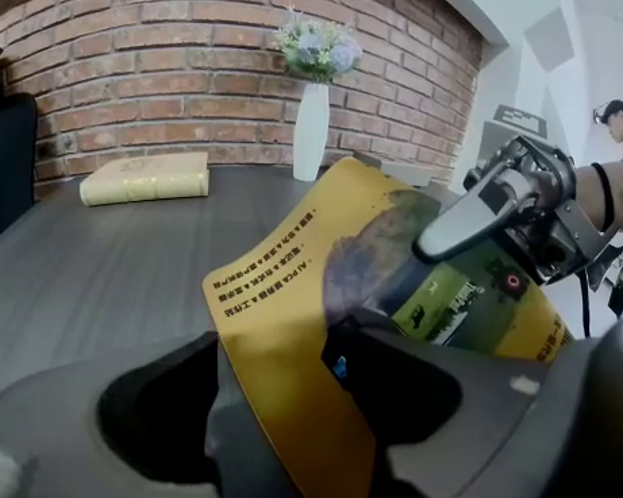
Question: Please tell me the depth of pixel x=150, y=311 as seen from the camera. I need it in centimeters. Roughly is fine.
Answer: roughly 13 centimeters

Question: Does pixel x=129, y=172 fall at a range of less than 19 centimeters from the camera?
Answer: no

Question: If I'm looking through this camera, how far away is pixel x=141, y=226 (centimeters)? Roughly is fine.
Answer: roughly 22 centimeters

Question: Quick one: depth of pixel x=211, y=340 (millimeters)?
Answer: roughly 75 millimeters

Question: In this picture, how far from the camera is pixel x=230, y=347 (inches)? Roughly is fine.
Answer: roughly 5 inches

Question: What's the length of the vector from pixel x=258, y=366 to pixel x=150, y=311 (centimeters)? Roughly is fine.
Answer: roughly 10 centimeters

